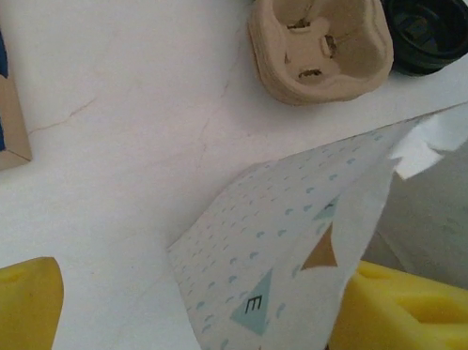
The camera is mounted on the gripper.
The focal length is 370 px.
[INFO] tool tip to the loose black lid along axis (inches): 11.9
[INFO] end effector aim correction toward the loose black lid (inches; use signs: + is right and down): 9.3, -0.6
